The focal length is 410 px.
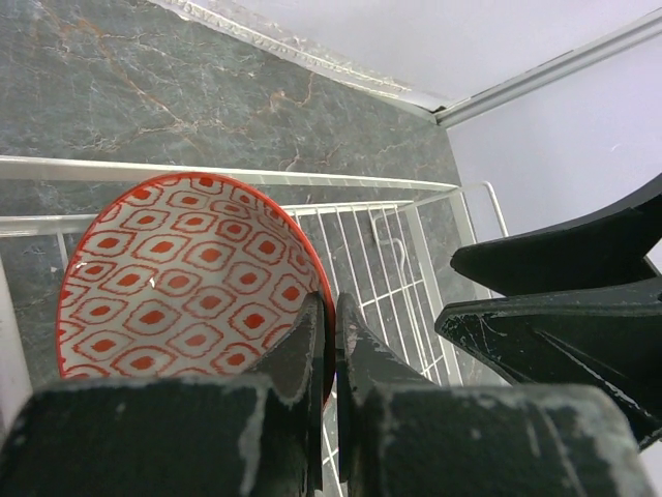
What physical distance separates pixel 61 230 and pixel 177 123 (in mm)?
116

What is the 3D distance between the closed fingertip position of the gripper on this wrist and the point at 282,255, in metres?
0.031

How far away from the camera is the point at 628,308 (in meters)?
0.131

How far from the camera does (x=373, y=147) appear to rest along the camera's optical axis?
0.527m

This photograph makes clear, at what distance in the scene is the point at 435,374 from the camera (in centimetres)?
50.4

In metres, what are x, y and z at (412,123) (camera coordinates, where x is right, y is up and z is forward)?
(0.122, 0.202, 0.658)

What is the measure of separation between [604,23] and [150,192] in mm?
722

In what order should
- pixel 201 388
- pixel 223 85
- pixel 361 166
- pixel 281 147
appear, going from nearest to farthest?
pixel 201 388 < pixel 223 85 < pixel 281 147 < pixel 361 166

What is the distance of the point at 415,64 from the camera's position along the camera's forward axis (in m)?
0.549

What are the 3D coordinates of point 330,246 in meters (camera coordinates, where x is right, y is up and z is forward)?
(-0.007, 0.001, 0.401)

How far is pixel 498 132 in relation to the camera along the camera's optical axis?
0.780 meters

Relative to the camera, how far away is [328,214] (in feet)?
1.346

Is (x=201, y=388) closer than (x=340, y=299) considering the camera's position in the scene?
Yes

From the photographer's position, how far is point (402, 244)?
1.713ft

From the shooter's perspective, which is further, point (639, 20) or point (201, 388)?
point (639, 20)

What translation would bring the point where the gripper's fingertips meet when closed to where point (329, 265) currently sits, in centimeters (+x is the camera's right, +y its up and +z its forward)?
(-0.5, 0.2, 24.2)

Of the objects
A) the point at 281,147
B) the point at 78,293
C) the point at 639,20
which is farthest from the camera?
the point at 639,20

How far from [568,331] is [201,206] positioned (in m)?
0.147

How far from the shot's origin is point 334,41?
16.81 inches

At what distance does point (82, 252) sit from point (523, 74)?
779 millimetres

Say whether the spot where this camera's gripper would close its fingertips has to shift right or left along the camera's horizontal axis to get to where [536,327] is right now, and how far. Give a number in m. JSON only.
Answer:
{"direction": "right", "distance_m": 0.076}

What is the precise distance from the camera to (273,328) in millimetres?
169

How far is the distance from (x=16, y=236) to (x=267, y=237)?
0.134 metres

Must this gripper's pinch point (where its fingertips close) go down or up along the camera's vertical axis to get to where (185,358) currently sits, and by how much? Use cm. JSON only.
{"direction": "down", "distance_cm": 2.7}

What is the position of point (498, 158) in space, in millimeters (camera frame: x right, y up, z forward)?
(313, 173, 784)

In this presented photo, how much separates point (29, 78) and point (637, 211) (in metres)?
0.319
